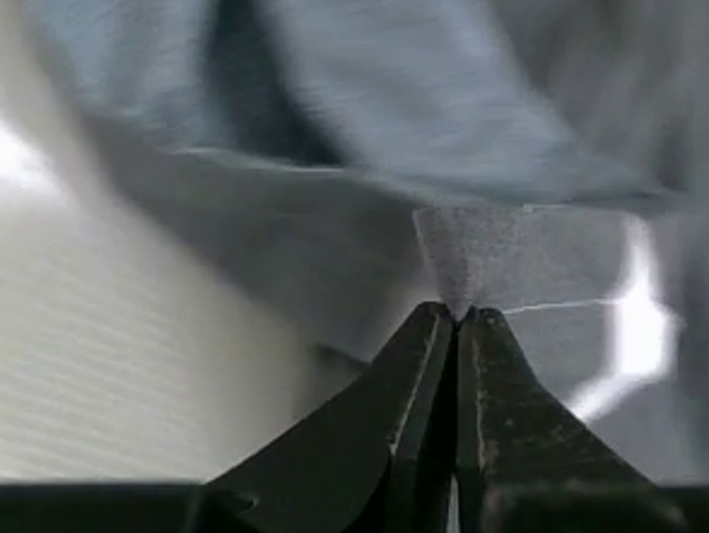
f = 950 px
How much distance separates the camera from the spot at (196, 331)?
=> 27.0 centimeters.
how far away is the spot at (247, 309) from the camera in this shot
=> 27.6 centimeters.
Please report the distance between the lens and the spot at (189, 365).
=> 27.1 centimeters.
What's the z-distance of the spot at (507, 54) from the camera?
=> 30.2 centimeters.
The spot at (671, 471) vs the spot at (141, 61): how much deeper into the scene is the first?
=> 11.4 centimeters.
